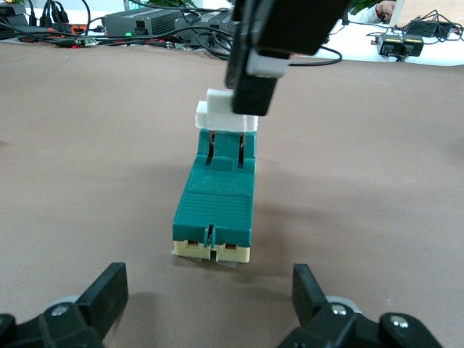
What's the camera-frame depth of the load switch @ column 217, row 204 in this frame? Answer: 0.164m
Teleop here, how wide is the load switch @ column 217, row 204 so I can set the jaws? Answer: 0.043m
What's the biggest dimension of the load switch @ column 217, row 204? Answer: 0.106m
